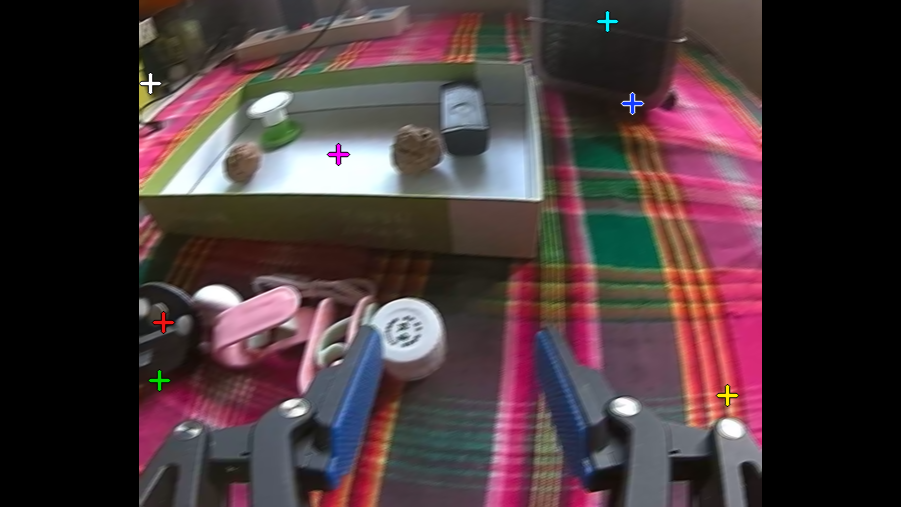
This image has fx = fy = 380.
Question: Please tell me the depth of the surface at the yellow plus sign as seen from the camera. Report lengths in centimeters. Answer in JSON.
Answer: {"estimate_cm": 11.6}

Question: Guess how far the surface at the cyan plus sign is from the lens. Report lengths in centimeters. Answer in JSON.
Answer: {"estimate_cm": 20.8}

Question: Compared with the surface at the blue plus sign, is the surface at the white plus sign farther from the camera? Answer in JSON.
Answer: {"estimate": true}

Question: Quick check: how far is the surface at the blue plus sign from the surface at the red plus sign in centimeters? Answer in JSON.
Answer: {"estimate_cm": 32.9}

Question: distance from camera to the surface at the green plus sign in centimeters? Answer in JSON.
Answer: {"estimate_cm": 13.6}

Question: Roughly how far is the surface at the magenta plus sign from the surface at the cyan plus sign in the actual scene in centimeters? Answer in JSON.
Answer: {"estimate_cm": 20.9}

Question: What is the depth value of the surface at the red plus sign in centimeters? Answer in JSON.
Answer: {"estimate_cm": 13.4}

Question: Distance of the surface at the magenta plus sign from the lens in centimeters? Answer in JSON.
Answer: {"estimate_cm": 23.5}

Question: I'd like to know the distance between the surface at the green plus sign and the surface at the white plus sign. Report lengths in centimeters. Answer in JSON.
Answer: {"estimate_cm": 61.3}

